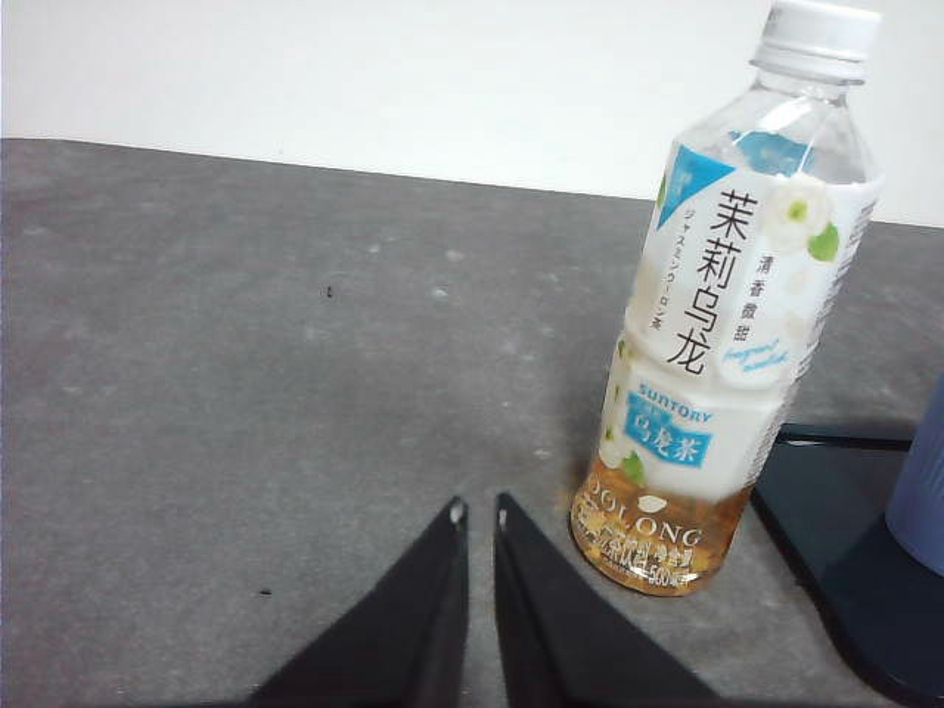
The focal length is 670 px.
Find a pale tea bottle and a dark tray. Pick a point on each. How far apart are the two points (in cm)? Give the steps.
Pale tea bottle: pixel (723, 311), depth ≈ 19.8 cm
Dark tray: pixel (826, 545), depth ≈ 30.6 cm
Gap in the image plane ≈ 13.1 cm
Depth gap = 30.6 - 19.8 = 10.8 cm
Total distance = sqrt(gap in the image plane^2 + depth gap^2) = sqrt(13.1^2 + 10.8^2) = 17.0 cm
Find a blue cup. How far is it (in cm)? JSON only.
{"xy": [921, 487], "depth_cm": 30.1}
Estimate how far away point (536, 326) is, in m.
0.459
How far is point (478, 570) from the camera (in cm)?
27.0
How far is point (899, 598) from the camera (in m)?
0.285
